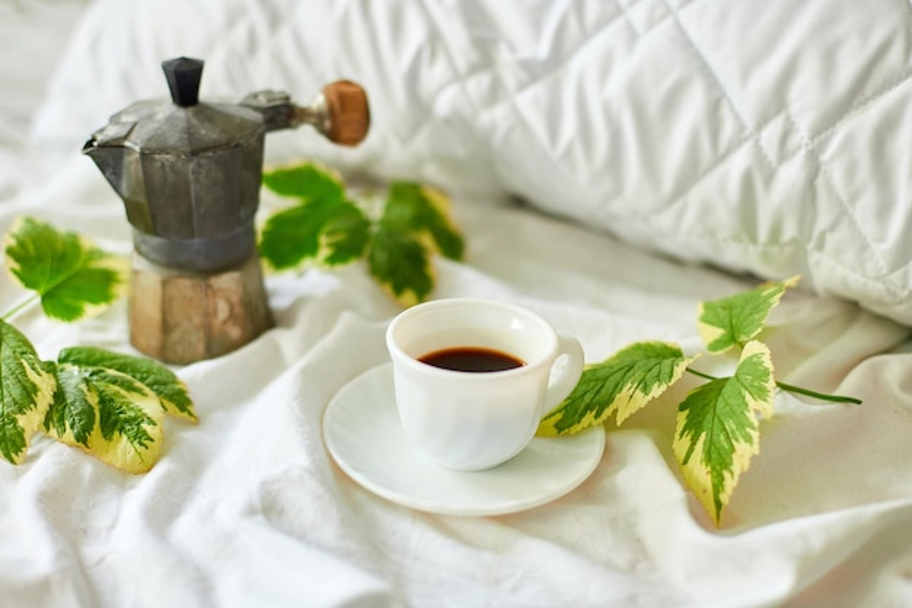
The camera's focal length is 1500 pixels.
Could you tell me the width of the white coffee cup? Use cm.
Approximately 8.5 cm
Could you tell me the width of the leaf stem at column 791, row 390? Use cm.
Approximately 0.3 cm
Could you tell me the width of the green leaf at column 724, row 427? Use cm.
Approximately 3.9 cm
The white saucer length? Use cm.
Approximately 12.0 cm
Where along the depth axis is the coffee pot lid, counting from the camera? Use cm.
Approximately 73.7 cm
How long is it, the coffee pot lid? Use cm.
Approximately 8.2 cm
